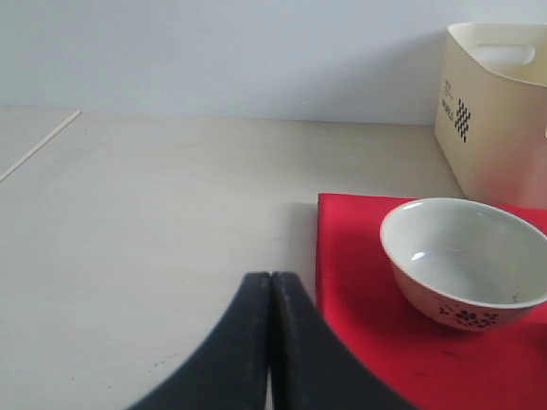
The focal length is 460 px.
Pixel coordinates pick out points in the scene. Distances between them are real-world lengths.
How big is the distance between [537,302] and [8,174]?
0.444 metres

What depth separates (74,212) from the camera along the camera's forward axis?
1.279 ft

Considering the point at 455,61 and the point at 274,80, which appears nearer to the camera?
the point at 455,61

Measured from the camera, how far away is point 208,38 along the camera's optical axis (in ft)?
1.584

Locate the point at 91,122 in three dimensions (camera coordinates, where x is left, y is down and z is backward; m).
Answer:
(0.213, -0.097, -0.541)

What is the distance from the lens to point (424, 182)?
406 millimetres

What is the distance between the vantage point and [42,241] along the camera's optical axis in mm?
359

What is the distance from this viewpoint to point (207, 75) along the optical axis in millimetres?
507

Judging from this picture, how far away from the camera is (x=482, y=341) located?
0.260 meters

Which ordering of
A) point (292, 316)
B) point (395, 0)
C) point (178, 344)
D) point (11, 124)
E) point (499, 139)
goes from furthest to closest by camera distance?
point (11, 124) → point (395, 0) → point (499, 139) → point (178, 344) → point (292, 316)

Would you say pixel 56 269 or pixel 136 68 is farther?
pixel 136 68

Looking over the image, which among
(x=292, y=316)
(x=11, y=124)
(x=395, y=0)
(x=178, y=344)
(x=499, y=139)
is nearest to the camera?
(x=292, y=316)

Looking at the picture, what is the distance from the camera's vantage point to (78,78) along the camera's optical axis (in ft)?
1.740

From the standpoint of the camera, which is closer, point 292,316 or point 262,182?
point 292,316

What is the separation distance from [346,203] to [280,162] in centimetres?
10.1

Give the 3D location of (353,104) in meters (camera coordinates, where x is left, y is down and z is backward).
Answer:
(-0.088, -0.110, -0.504)

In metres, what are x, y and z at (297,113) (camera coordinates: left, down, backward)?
(-0.027, -0.103, -0.520)

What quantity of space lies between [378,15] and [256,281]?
409 mm

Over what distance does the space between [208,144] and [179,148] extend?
1.16 inches

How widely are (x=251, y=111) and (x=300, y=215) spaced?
0.647 feet

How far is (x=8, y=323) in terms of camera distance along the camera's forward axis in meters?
0.292

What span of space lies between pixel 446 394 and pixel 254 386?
0.653 feet

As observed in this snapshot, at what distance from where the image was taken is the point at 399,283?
27.4 cm
